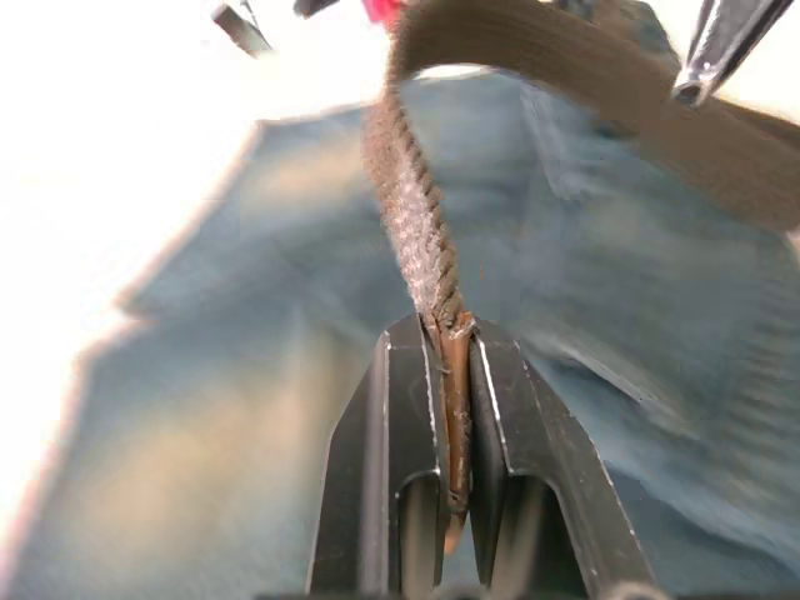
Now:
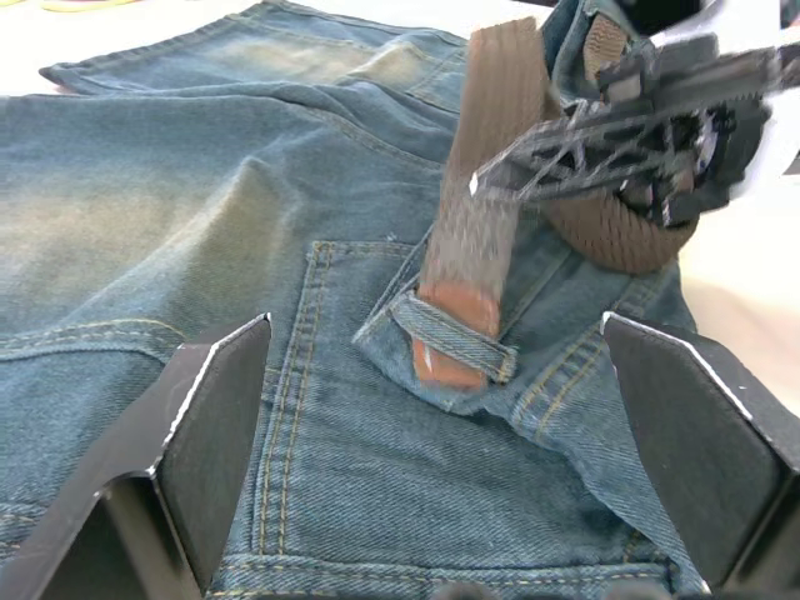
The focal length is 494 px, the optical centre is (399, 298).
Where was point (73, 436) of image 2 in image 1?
out of view
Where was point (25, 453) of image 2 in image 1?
out of view
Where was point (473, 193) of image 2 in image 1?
moved
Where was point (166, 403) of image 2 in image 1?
on the gripper
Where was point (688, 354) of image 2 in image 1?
on the gripper
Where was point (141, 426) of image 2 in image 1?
on the gripper
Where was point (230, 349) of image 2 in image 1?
on the gripper
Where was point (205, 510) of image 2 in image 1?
on the gripper
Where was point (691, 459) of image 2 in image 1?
on the gripper
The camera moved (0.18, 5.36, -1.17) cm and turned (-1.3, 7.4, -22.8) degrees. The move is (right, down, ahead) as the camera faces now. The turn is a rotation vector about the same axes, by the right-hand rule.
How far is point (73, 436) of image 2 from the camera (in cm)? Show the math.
Same point in image 1: out of view, so can't triangulate
Estimated depth ≈ 14.7 cm
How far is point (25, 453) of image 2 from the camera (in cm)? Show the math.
Same point in image 1: out of view, so can't triangulate
Estimated depth ≈ 14.5 cm
